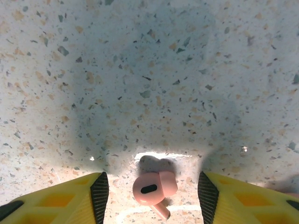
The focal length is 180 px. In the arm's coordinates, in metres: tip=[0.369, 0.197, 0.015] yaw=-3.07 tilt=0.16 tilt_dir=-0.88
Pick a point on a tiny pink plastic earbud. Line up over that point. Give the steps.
Tiny pink plastic earbud: pixel (150, 188)
Spot straight below the gripper: (153, 181)
Error right in the image ~ -0.001 m
Error up in the image ~ 0.002 m
Image right, in the arm's axes = (cos(yaw), sin(yaw)) = (cos(-3.07), sin(-3.07)) = (-0.997, -0.072)
Image up, in the arm's axes = (-sin(yaw), cos(yaw)) = (0.072, -0.997)
Move = error right * image right + error up * image up = -0.001 * (-0.997, -0.072) + 0.002 * (0.072, -0.997) = (0.001, -0.002) m
Goal = tip + move = (0.369, 0.197) + (0.001, -0.002) = (0.370, 0.195) m
Length of the move = sqrt(0.001**2 + (-0.002)**2) = 0.002 m
Already lined up (within 0.02 m)? 0.002 < 0.02, so yes
